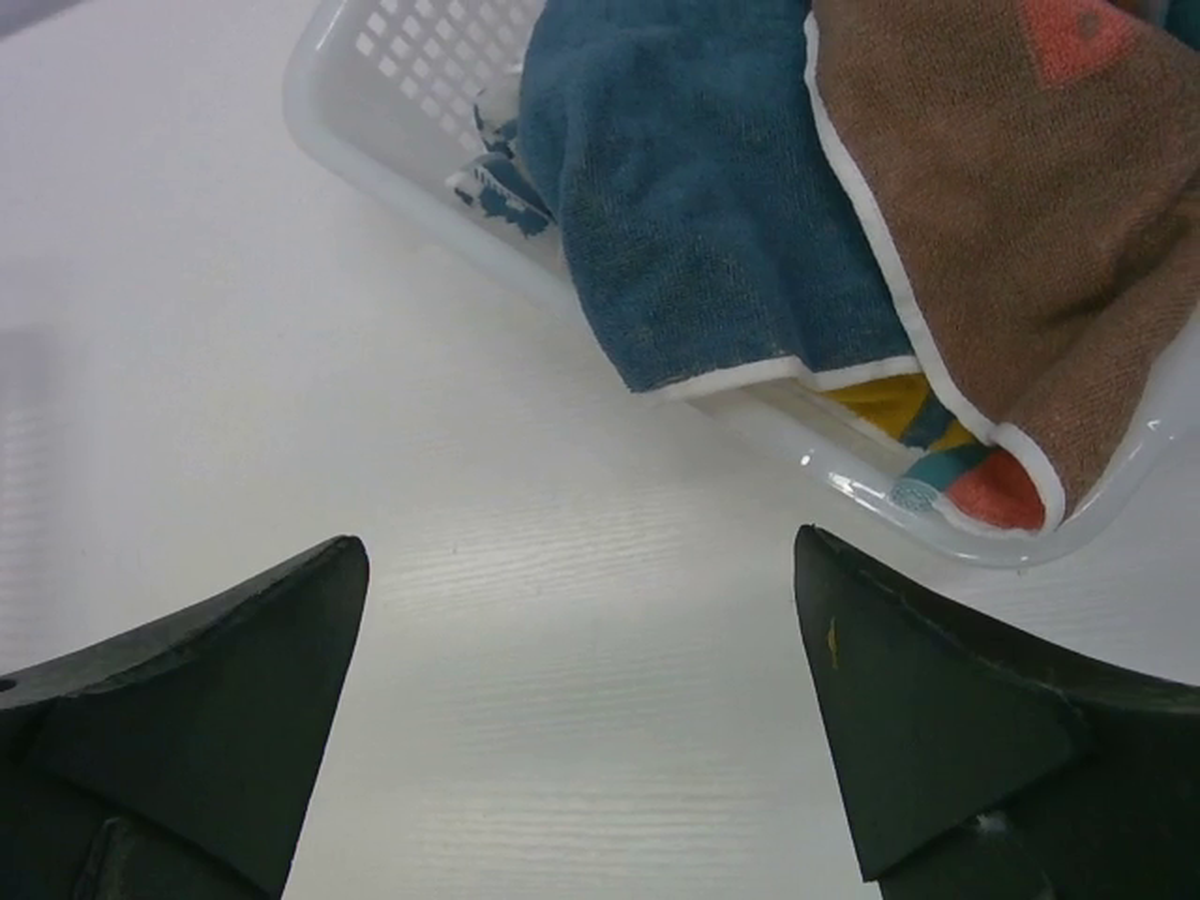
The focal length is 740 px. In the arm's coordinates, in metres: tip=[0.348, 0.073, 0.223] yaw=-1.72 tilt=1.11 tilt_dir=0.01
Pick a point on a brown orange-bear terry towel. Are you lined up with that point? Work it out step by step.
Brown orange-bear terry towel: at (1009, 141)
Spot straight below the gripper: (728, 582)
Error right in the image: about 0.103 m
Error up in the image: about 0.115 m
Image right, in the arm's axes = (cos(yaw), sin(yaw)) = (cos(-1.72), sin(-1.72)) = (-0.149, -0.989)
Image up, in the arm's axes = (-sin(yaw), cos(yaw)) = (0.989, -0.149)
Move = error right * image right + error up * image up = 0.103 * (-0.149, -0.989) + 0.115 * (0.989, -0.149) = (0.098, -0.119) m
New position = tip + move = (0.348, 0.073) + (0.098, -0.119) = (0.446, -0.046) m
Distance to move = sqrt(0.098^2 + (-0.119)^2) = 0.154 m
Lined up (within 0.02 m)? 0.154 >= 0.02, so no
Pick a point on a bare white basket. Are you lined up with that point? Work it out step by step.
Bare white basket: at (385, 79)
Spot straight below the gripper: (728, 582)
Error right in the image: about -0.128 m
Error up in the image: about 0.220 m
Image right, in the arm's axes = (cos(yaw), sin(yaw)) = (cos(-1.72), sin(-1.72)) = (-0.149, -0.989)
Image up, in the arm's axes = (-sin(yaw), cos(yaw)) = (0.989, -0.149)
Move = error right * image right + error up * image up = -0.128 * (-0.149, -0.989) + 0.220 * (0.989, -0.149) = (0.237, 0.094) m
New position = tip + move = (0.348, 0.073) + (0.237, 0.094) = (0.585, 0.167) m
Distance to move = sqrt(0.237^2 + 0.094^2) = 0.255 m
Lined up (within 0.02 m)? 0.255 >= 0.02, so no
